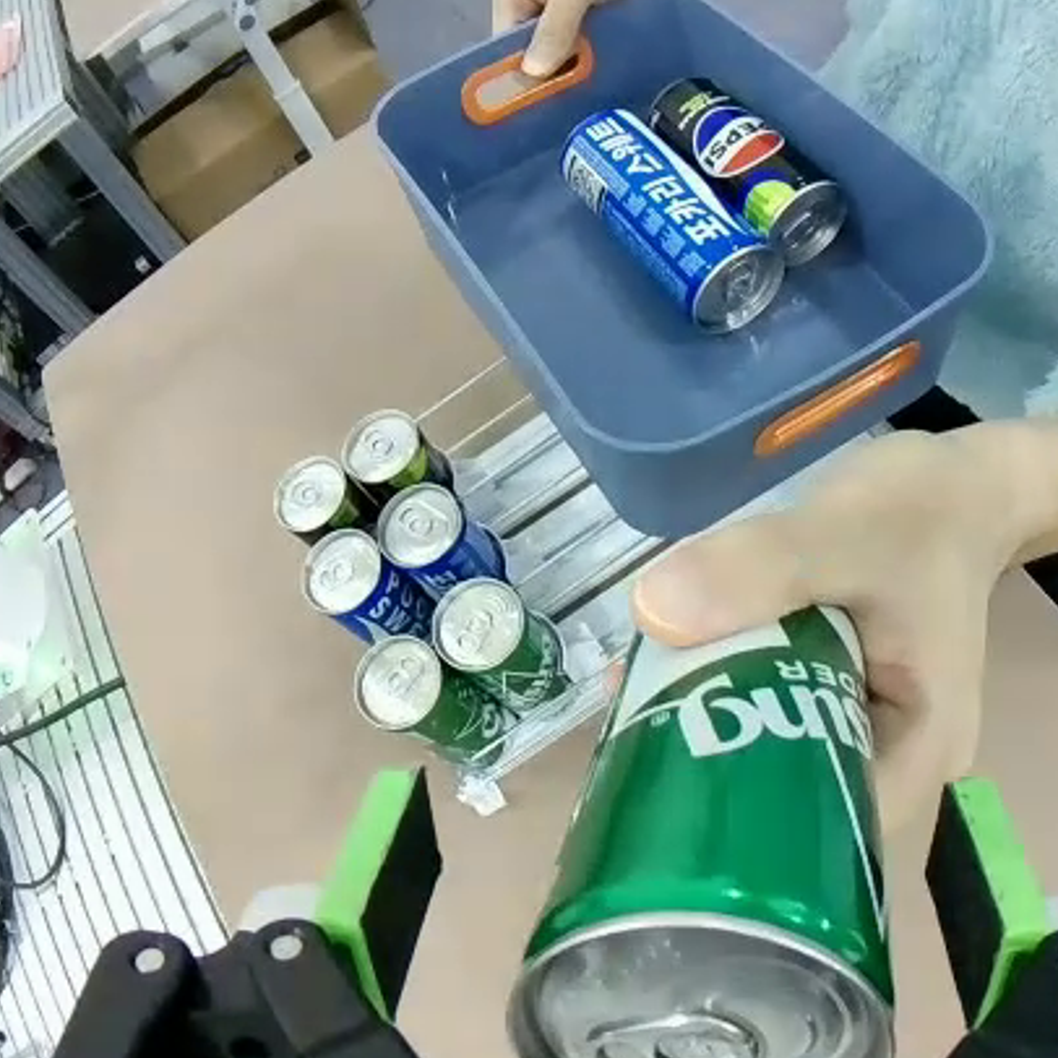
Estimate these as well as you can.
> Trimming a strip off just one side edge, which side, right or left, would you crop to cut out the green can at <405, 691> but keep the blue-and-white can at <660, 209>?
Left.
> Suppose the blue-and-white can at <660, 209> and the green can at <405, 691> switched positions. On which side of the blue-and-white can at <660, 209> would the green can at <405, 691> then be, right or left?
Right.
